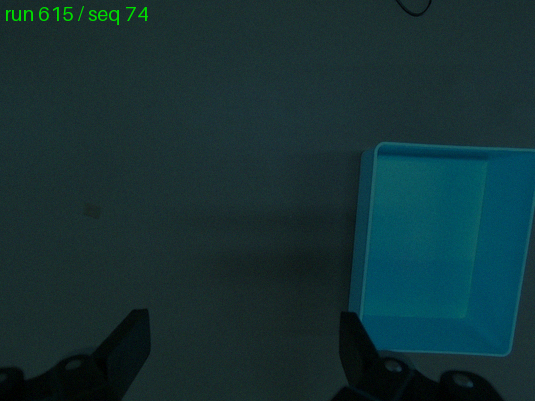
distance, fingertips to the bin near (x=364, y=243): 0.377 m.
